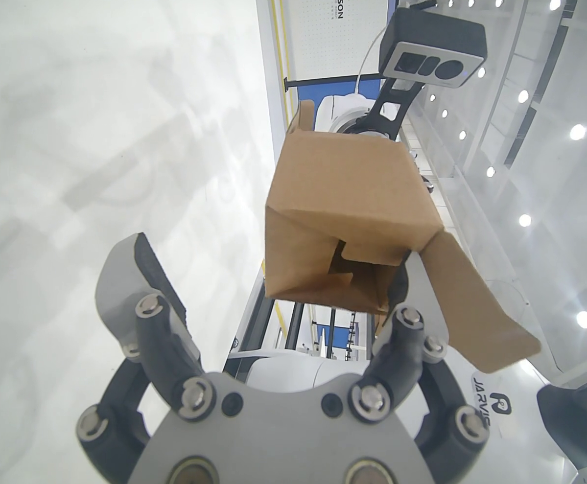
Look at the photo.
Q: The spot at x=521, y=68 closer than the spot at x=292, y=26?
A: No.
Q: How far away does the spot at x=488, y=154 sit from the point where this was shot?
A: About 4627 mm.
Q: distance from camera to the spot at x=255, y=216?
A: About 541 mm.
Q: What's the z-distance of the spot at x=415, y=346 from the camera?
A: About 74 mm.
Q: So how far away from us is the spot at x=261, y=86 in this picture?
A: About 493 mm.
